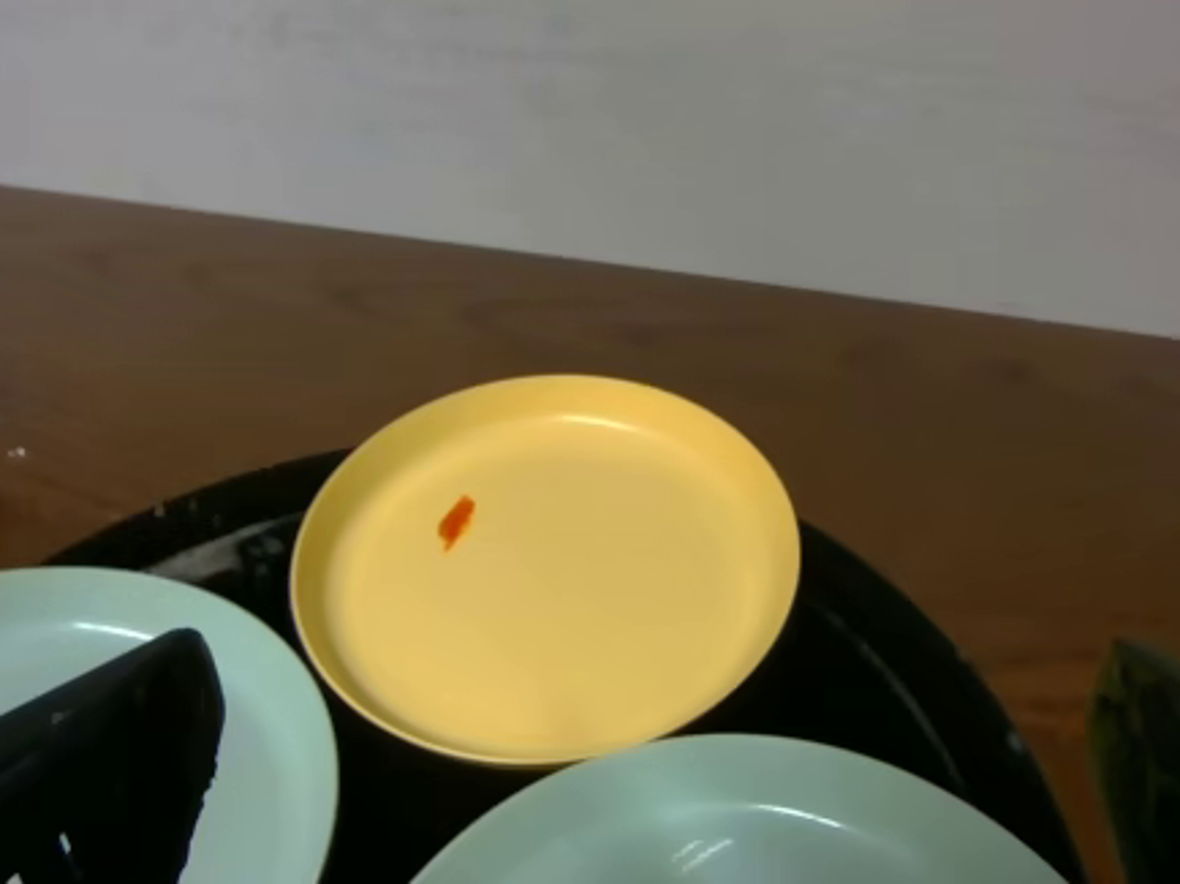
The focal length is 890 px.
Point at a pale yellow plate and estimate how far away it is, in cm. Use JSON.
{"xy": [536, 640], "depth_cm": 30.9}
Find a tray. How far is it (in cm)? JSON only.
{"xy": [863, 684], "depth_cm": 30.8}
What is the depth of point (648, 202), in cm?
60.2
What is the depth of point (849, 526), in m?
0.393
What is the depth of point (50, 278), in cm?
57.4
